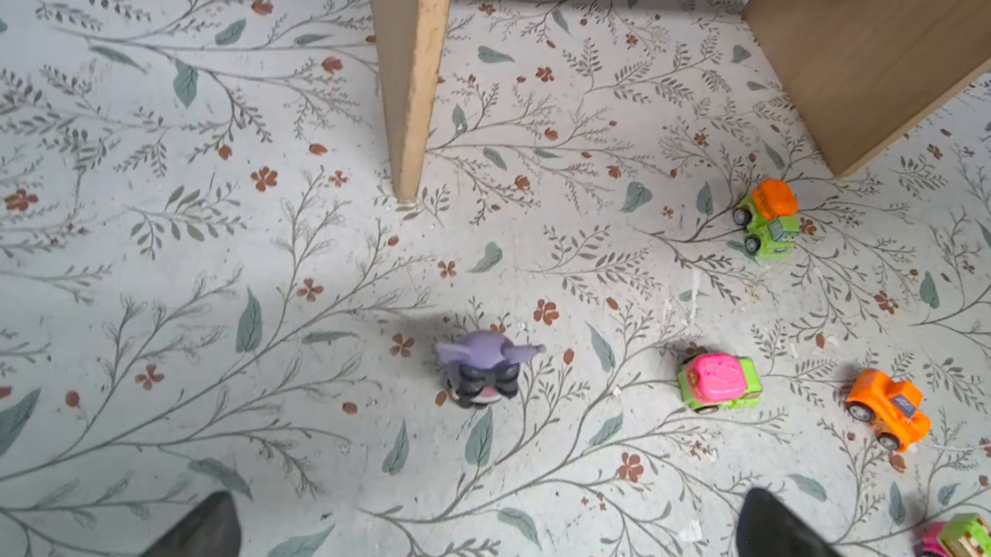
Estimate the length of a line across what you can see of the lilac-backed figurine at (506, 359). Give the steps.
Real size ≈ 5.0 cm
Edge pixels: (447, 379), (544, 347)
Size in pixels = √((544 − 447)² + (379 − 347)²) = 102 px
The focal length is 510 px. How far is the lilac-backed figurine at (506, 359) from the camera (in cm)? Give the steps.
Depth = focal length × real size ÷ size in pixels = 510 × 5.0 ÷ 102 = 25.0 cm
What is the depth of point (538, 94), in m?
0.41
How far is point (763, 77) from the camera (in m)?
0.49
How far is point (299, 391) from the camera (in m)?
0.27
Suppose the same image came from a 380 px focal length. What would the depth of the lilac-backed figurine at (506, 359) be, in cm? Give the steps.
Depth = focal length × real size ÷ size in pixels = 380 × 5.0 ÷ 102 = 18.6 cm
